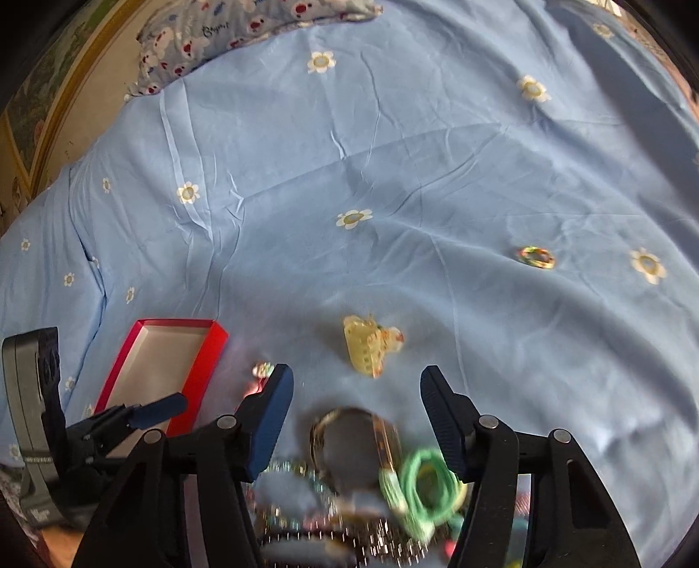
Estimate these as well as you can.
* **the point at (287, 75) vs the point at (402, 361) nearer camera:** the point at (402, 361)
* **d_depth(the point at (329, 152), the point at (328, 269)):** 9.0 centimeters
* **the point at (476, 285) depth (from camera):** 19.1 centimeters
* **camera range to the point at (364, 285):** 23.3 centimeters
* **the point at (443, 228) depth (from camera):** 25.3 centimeters
